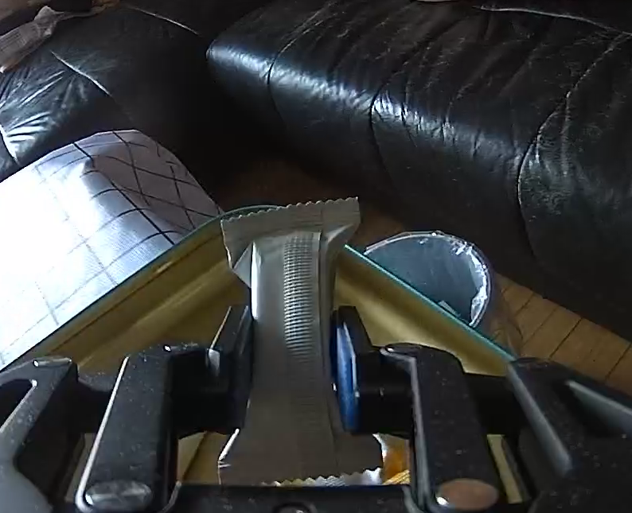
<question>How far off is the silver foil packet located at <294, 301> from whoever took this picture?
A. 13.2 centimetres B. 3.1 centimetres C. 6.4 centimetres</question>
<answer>A</answer>
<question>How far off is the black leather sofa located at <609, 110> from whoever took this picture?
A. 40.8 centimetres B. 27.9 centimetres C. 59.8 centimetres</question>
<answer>C</answer>
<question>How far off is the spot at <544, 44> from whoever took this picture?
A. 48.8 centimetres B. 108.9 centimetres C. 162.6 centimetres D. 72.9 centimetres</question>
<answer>D</answer>
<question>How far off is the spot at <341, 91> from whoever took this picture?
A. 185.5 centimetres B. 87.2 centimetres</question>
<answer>B</answer>
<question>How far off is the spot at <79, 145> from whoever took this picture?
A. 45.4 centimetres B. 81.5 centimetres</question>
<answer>A</answer>
